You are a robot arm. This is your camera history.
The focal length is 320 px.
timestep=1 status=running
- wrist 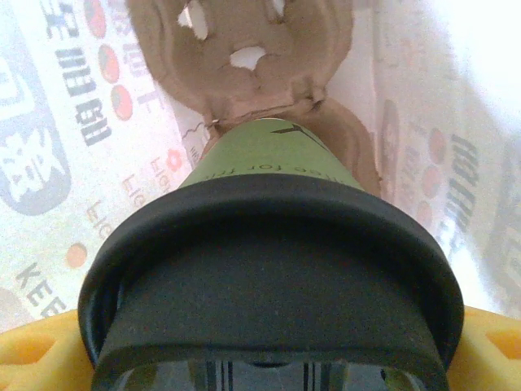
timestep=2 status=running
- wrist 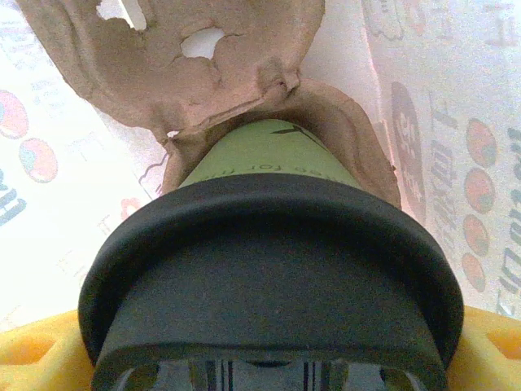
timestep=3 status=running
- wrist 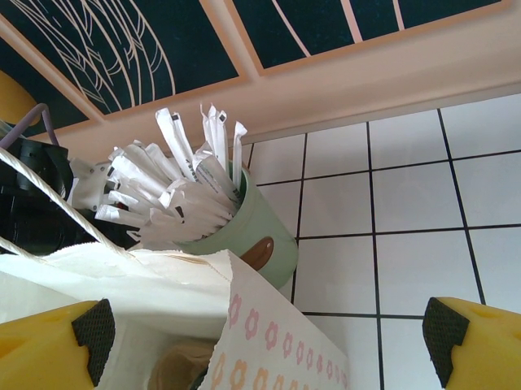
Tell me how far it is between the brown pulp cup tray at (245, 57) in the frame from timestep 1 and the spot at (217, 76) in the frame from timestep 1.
Around 1.5 centimeters, point to point.
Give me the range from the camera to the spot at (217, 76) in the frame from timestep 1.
About 15.2 centimeters from the camera.
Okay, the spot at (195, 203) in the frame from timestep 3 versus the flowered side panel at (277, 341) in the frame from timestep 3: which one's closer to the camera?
It's the flowered side panel at (277, 341) in the frame from timestep 3.
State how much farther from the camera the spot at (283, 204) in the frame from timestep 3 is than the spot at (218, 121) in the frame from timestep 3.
Roughly 17.9 centimeters.
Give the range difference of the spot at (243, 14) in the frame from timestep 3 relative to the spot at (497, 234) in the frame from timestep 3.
Approximately 9.0 centimeters.
